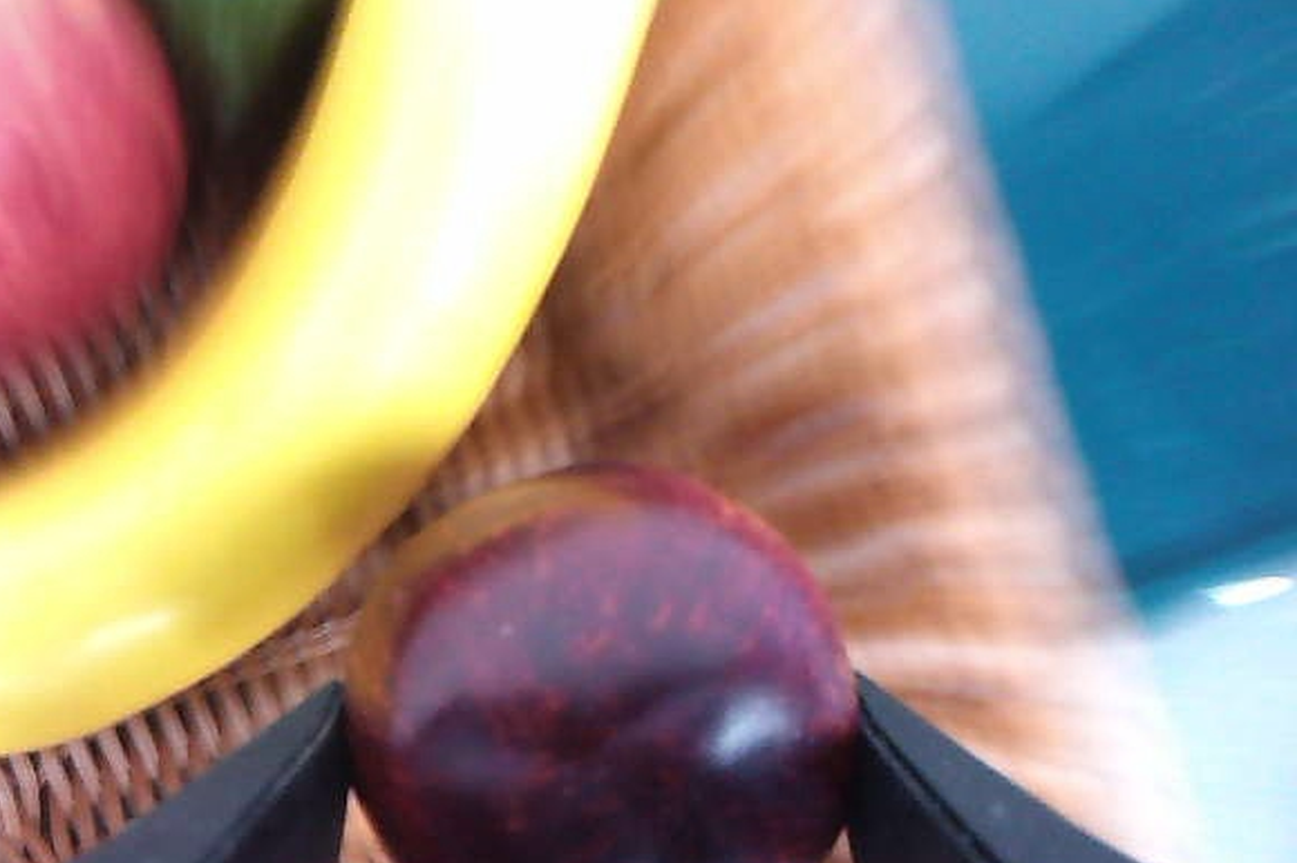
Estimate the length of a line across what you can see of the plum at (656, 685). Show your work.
Real size ≈ 5.1 cm
Endpoints: (389, 857), (812, 585)
Size in the image = √((812 - 389)² + (857 - 585)²) = 503 px
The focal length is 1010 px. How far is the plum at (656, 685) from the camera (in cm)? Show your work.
Distance = focal length × real size / size in the image = 1010 × 5.1 / 503 = 10.2 cm
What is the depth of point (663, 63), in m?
0.170
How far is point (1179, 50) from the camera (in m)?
0.214
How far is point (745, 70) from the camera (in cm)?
15.6
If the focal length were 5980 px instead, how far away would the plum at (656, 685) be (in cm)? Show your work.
Distance = focal length × real size / size in the image = 5980 × 5.1 / 503 = 60.6 cm
